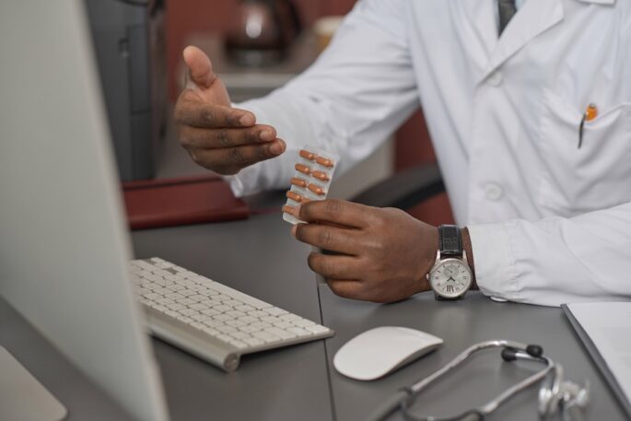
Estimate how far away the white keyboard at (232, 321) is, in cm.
89.0
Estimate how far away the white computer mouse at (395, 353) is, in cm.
82.6
